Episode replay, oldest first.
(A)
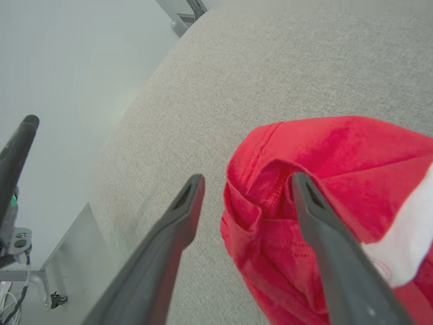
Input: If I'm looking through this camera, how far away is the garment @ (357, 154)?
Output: 132 millimetres
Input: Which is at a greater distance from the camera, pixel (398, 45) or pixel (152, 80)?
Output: pixel (152, 80)
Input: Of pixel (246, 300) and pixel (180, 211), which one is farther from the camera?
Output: pixel (246, 300)
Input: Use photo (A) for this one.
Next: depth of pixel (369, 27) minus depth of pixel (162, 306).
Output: 159 millimetres
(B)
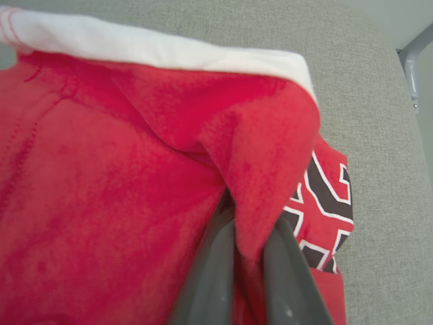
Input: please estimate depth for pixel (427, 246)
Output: 151 millimetres
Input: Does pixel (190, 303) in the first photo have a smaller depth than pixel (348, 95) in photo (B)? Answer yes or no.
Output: no
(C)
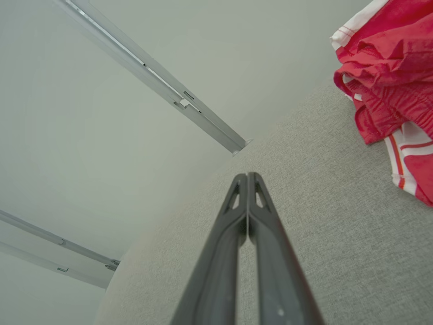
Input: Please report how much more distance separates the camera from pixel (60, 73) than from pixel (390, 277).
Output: 574 millimetres
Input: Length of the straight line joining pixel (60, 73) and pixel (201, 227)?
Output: 673 millimetres
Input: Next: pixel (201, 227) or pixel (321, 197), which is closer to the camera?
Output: pixel (321, 197)
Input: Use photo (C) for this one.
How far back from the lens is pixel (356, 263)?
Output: 157 millimetres
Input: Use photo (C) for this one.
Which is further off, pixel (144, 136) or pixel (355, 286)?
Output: pixel (144, 136)
